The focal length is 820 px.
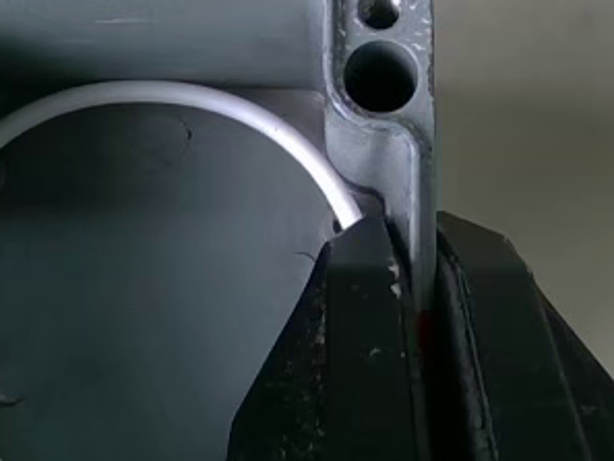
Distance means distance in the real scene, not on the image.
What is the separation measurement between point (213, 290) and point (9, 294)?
0.03 metres

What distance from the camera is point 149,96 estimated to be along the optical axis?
0.10 m

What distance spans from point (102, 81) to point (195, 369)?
0.130ft

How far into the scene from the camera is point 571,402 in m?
0.07

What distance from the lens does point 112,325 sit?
0.351ft

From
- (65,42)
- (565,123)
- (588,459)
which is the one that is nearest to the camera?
(588,459)

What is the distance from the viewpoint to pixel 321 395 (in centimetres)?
6.6

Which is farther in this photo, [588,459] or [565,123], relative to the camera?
[565,123]

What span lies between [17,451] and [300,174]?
51 mm

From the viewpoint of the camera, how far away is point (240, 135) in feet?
0.35

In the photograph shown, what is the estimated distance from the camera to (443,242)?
0.08 metres

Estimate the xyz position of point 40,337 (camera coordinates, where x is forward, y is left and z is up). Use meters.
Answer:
(0.107, 0.034, -0.014)

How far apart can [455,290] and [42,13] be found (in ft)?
0.17

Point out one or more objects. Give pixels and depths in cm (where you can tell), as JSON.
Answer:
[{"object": "loose white ring", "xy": [60, 325]}, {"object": "wall", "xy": [389, 147], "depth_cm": 8.1}]

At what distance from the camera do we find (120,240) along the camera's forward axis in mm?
108

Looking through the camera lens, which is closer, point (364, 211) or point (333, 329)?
point (333, 329)

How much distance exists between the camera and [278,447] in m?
0.06

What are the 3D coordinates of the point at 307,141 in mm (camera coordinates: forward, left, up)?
(100, 0, 11)
